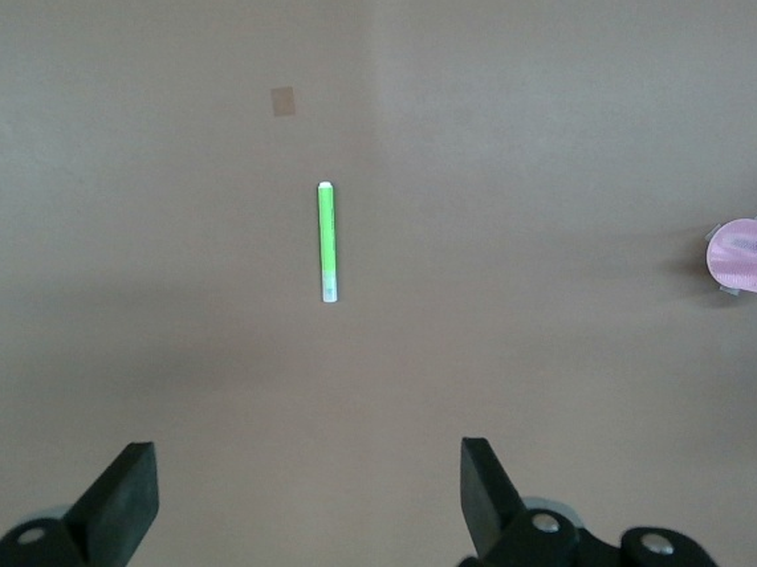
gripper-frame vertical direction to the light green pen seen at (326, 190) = up
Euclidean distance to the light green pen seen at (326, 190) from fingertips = 42 cm
